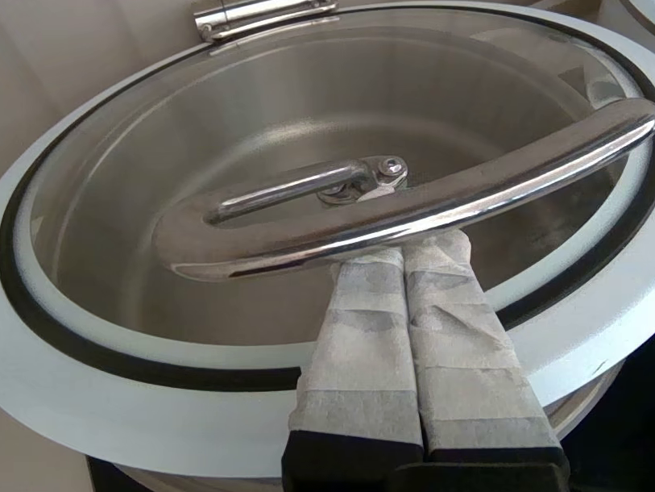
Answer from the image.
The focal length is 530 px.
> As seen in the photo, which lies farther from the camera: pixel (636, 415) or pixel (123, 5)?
pixel (123, 5)
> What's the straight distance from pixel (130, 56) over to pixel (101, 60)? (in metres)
0.022 meters
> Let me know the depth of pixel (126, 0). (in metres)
0.399 meters
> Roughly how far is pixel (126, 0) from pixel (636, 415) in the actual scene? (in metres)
0.451 meters
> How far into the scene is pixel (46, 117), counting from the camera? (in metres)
0.429 meters
